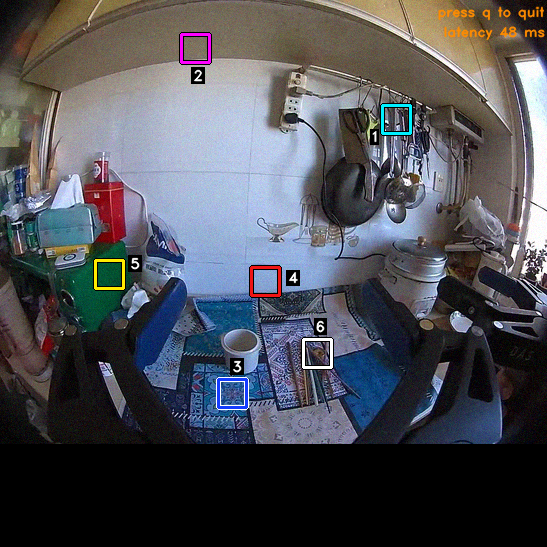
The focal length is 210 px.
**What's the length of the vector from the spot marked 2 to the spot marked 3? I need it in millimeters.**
918 millimetres

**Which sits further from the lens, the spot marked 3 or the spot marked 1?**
The spot marked 1

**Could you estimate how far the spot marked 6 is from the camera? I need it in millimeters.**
498 millimetres

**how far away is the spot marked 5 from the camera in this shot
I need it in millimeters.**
450 millimetres

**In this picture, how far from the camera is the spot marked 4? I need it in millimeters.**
712 millimetres

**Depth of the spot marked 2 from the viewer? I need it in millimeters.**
433 millimetres

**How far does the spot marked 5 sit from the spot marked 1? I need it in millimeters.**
1036 millimetres

